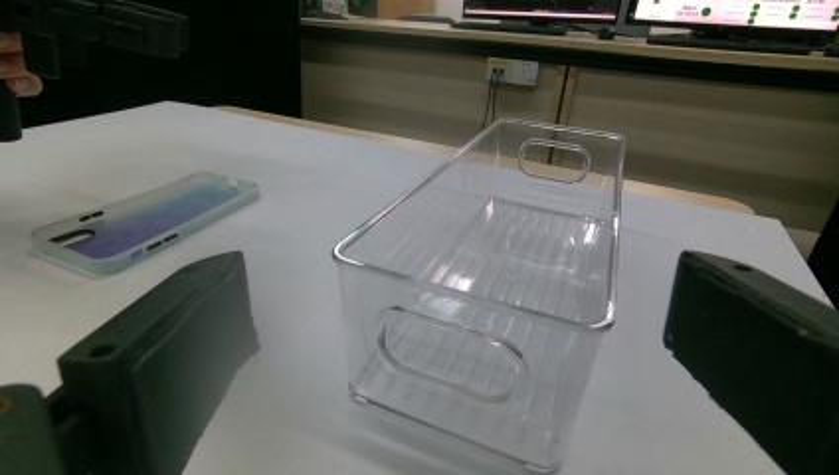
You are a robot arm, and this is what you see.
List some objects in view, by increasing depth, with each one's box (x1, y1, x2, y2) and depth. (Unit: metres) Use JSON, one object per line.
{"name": "clear plastic bin", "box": [334, 119, 623, 471], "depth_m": 0.140}
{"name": "phone case", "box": [32, 172, 259, 275], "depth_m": 0.299}
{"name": "white power outlet", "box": [485, 57, 538, 87], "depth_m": 1.423}

